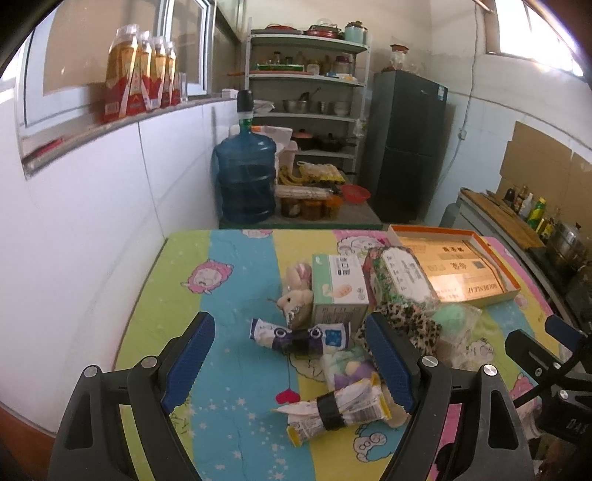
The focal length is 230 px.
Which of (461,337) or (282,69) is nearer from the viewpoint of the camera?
(461,337)

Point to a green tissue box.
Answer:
(338,285)

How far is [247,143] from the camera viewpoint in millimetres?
865

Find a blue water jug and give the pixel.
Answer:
(245, 178)

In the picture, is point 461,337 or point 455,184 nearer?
point 461,337

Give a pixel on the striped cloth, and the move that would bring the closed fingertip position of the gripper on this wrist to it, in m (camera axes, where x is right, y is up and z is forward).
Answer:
(237, 281), offset (-0.089, -0.011, 0.235)

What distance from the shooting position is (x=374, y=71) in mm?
1588

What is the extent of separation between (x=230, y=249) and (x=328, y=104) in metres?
2.029

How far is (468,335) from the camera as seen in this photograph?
8.03 inches

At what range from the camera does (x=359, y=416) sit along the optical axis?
0.170m

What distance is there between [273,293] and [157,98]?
0.450m

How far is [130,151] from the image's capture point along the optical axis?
291 millimetres

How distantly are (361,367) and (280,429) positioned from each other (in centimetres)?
11.3

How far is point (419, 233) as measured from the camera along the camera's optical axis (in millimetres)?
480

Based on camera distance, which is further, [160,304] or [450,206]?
[450,206]

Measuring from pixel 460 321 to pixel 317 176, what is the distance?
134.0cm

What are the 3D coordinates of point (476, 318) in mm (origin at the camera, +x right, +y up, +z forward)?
(228, -81, 205)

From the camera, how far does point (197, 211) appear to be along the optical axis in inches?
27.73

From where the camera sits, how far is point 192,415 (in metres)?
0.195

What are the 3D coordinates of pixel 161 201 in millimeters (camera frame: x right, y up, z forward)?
(-289, 115, 436)

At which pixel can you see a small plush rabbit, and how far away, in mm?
[296,295], 284 mm
